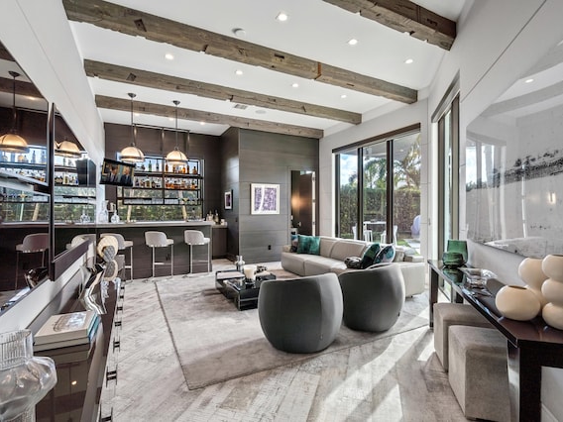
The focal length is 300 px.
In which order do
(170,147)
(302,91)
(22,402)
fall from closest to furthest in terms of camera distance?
(22,402), (302,91), (170,147)

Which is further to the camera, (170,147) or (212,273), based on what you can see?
(170,147)

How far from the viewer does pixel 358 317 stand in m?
3.17

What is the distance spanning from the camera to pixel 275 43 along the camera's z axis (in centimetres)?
389

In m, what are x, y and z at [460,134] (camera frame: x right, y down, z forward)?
(2.03, -0.87, 3.34)

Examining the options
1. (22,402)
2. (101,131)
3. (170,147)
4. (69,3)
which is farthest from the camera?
(170,147)

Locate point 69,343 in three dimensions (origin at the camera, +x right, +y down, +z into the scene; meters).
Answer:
(-1.01, 0.63, 1.42)

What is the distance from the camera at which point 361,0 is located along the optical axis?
2807mm

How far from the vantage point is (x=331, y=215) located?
25.9 ft

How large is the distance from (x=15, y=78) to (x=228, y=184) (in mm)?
6903

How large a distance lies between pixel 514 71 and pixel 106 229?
6332 mm

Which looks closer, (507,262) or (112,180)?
(507,262)

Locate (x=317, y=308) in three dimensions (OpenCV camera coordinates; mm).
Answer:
(327, 878, 2669)

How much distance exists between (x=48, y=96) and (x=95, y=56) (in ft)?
8.43

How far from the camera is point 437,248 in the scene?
16.0ft

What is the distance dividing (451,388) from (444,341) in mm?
360

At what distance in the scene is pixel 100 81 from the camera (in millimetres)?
5071

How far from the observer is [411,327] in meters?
3.39

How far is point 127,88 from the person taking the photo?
17.8 feet

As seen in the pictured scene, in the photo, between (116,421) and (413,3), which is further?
(413,3)

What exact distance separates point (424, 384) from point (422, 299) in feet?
7.62

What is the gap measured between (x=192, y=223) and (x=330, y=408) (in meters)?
5.03

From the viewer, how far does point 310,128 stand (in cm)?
820
